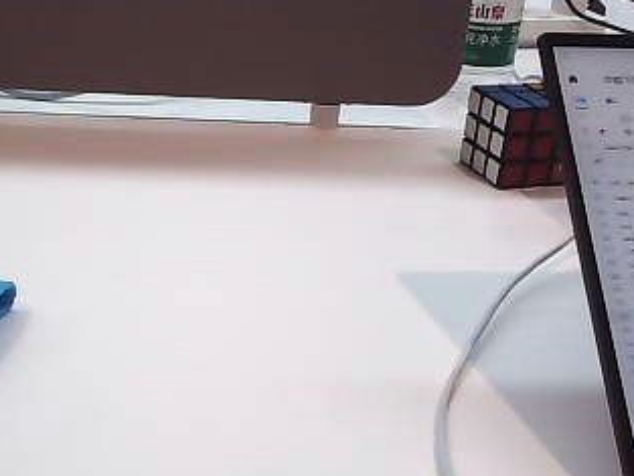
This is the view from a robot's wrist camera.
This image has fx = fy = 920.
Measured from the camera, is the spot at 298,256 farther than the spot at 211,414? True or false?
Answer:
true
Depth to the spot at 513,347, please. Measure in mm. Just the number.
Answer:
474
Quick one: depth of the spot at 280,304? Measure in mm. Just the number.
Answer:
489
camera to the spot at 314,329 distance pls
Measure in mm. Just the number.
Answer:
471
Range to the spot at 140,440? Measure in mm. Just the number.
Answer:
373
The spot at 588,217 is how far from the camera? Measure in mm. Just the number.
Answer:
399
